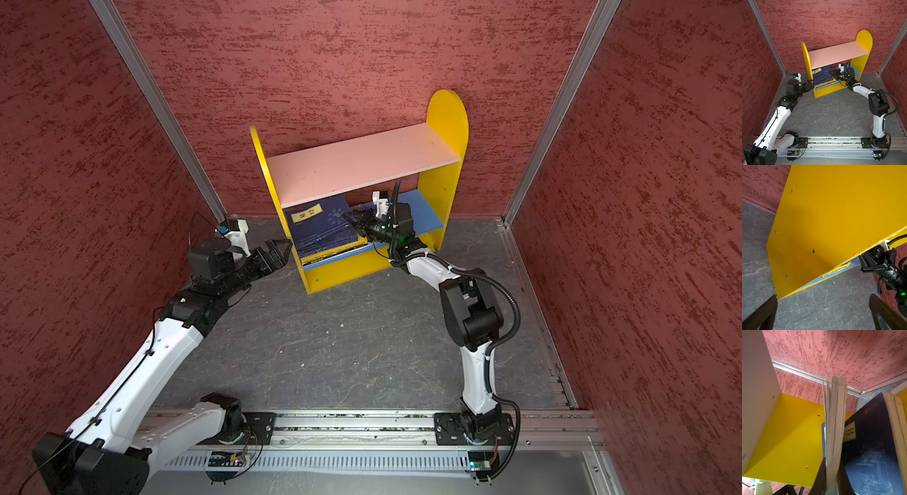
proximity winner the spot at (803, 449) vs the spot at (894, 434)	the spot at (894, 434)
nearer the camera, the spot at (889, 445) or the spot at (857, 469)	the spot at (889, 445)
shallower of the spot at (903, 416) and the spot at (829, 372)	the spot at (903, 416)
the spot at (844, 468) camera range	0.076 metres
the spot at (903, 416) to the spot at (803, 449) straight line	0.222 metres
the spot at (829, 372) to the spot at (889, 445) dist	0.510 metres
